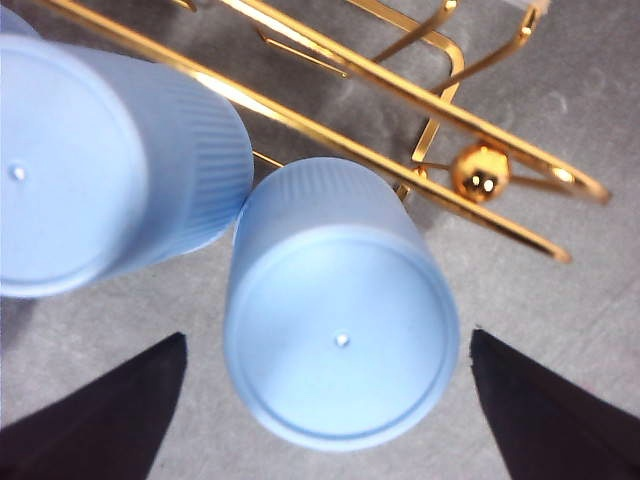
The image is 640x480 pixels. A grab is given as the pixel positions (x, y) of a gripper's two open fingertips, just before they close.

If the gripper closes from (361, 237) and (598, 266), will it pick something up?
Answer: No

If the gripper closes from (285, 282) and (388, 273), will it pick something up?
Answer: No

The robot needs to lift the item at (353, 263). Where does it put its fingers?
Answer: [[203, 290], [472, 265]]

